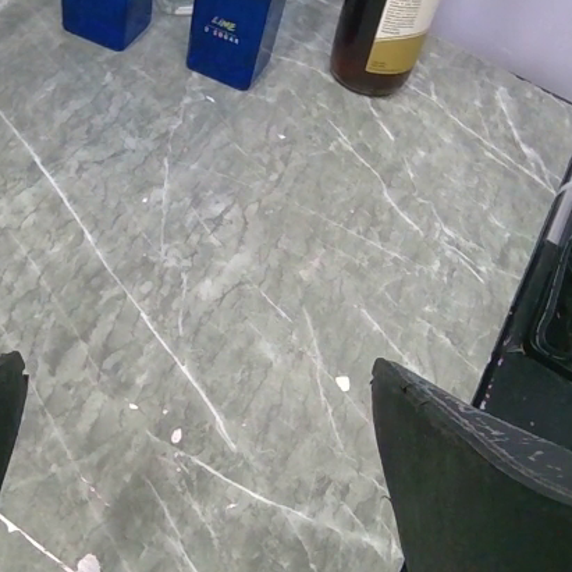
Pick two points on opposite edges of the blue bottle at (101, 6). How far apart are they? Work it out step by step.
Real span ~ 7.2 cm
Endpoints: (63, 6), (151, 6)
Span in the image = 151 - 63 = 88 px
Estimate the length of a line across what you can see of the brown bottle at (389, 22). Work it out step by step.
Real span ~ 6.9 cm
Endpoints: (343, 9), (424, 33)
Span in the image = sqrt((424 - 343)**2 + (33 - 9)**2) = 84 px
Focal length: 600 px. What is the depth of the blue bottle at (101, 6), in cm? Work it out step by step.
Depth = focal length * real span / span in the image = 600 * 7.2 / 88 = 49.1 cm
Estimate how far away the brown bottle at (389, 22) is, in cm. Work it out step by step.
Depth = focal length * real span / span in the image = 600 * 6.9 / 84 = 49.3 cm
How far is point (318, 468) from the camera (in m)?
0.329
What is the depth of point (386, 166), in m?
0.483
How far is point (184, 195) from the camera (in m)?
0.426
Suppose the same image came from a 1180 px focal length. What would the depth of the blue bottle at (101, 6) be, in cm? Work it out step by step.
Depth = focal length * real span / span in the image = 1180 * 7.2 / 88 = 96.5 cm
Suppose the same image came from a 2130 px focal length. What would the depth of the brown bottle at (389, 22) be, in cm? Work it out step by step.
Depth = focal length * real span / span in the image = 2130 * 6.9 / 84 = 175.0 cm
